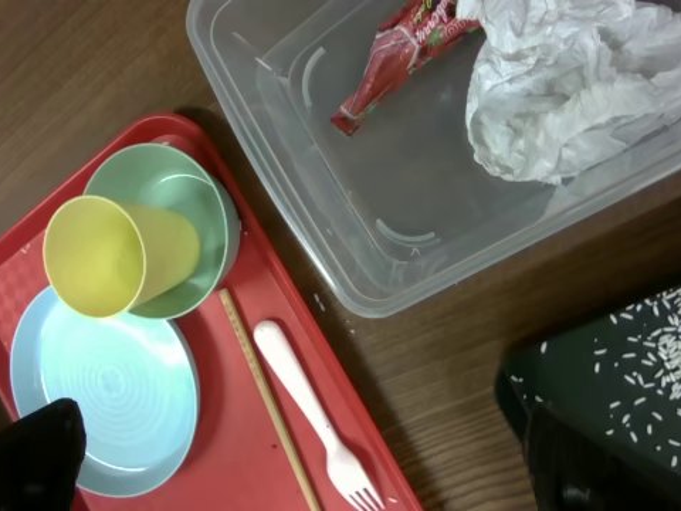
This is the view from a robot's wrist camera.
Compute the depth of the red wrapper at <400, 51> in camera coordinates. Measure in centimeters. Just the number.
28.4
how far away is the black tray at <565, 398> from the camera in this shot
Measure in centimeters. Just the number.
29.7
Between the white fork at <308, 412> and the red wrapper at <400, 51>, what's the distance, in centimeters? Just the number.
24.9
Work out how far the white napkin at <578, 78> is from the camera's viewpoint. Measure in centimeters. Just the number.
26.2
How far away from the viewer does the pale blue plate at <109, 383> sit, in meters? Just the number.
0.375
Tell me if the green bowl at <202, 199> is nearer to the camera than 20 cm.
no
